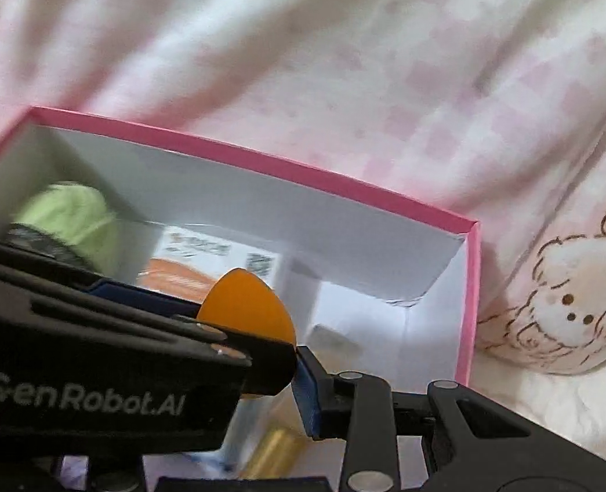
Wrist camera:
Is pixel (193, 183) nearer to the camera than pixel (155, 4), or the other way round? Pixel (155, 4)
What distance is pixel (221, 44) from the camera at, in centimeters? 21.1 cm
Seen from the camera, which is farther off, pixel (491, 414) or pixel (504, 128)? Pixel (504, 128)
